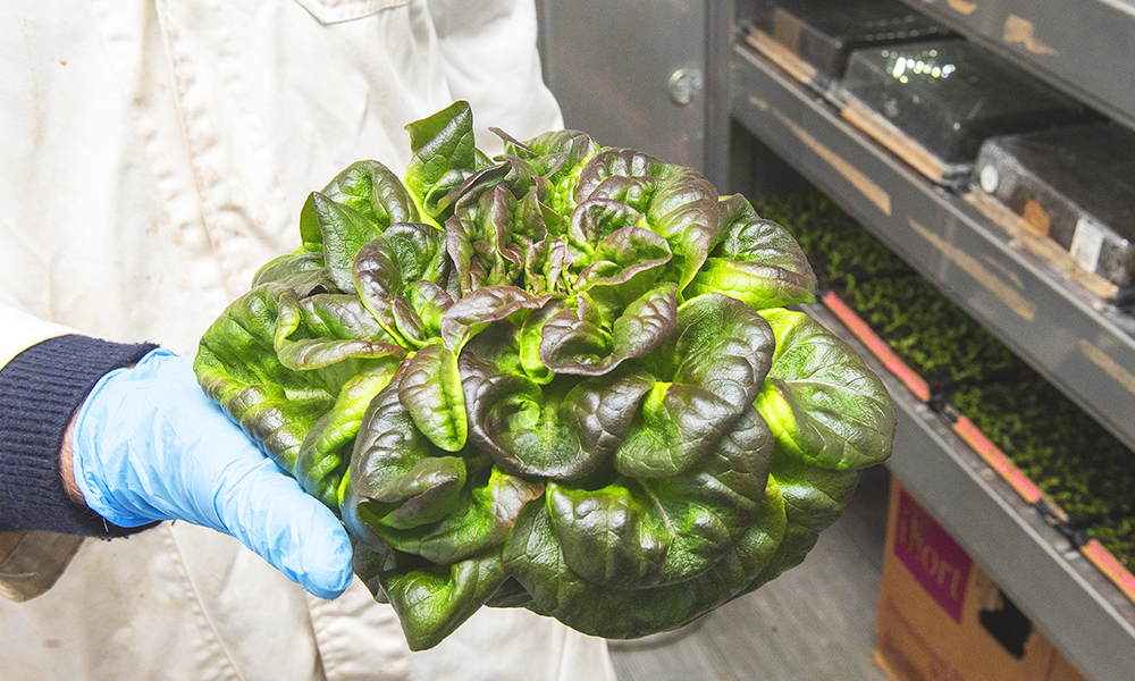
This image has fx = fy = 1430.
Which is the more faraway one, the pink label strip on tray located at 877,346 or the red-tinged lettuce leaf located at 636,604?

pink label strip on tray

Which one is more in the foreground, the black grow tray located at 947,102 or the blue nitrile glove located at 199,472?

blue nitrile glove

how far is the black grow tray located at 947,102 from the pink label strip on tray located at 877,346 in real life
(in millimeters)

233

